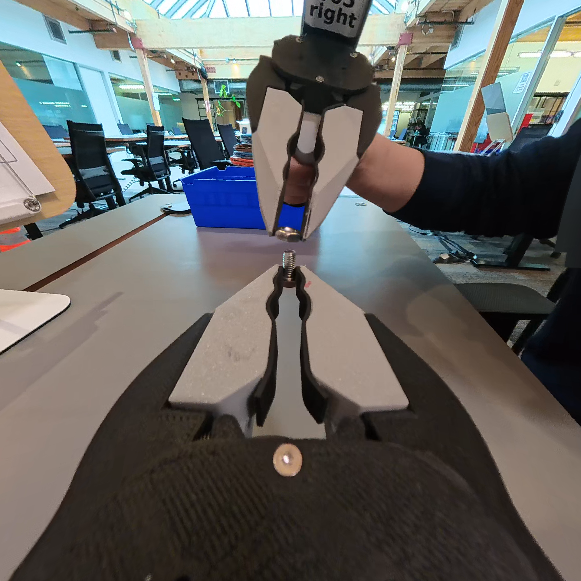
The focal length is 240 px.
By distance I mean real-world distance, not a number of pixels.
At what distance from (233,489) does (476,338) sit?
0.991 ft

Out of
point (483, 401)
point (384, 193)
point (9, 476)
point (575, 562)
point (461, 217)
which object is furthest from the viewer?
point (461, 217)

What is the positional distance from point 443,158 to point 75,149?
9.870 feet

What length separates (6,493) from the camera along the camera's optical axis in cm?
14.8

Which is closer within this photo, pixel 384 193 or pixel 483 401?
pixel 483 401

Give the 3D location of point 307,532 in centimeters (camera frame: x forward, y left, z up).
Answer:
(4.1, -0.3, -4.1)

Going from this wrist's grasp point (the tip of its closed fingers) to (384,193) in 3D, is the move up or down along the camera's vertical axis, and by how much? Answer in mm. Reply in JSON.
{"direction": "up", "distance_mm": 107}

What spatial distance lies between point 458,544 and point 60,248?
62.5cm

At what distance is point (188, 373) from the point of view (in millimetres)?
72

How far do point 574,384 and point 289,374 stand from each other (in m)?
0.29

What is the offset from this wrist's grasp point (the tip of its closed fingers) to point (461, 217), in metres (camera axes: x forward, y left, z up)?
(0.192, -0.241, 0.088)

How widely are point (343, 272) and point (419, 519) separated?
1.157 ft

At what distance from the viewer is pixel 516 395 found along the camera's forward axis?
0.674 ft

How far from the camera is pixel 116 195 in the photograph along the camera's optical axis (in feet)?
10.05

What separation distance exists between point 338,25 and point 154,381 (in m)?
0.24

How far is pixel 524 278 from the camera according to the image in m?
1.90

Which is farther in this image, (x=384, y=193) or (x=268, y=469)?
(x=384, y=193)

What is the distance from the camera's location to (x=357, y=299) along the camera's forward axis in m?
0.32

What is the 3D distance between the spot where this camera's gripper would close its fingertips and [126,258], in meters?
0.39

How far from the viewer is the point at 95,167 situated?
2491mm

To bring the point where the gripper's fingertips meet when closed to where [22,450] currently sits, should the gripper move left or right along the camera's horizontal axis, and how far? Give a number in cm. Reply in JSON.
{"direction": "left", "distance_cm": 18.3}

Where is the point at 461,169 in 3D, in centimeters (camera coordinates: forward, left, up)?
(31.5, -22.0, 15.6)

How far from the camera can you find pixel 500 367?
231 mm

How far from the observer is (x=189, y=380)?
0.229ft

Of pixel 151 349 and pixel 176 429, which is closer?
pixel 176 429

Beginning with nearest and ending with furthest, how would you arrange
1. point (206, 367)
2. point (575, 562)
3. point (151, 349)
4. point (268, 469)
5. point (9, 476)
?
point (268, 469) → point (206, 367) → point (575, 562) → point (9, 476) → point (151, 349)

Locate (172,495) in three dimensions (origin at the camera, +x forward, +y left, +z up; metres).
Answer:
(0.045, 0.022, -0.038)
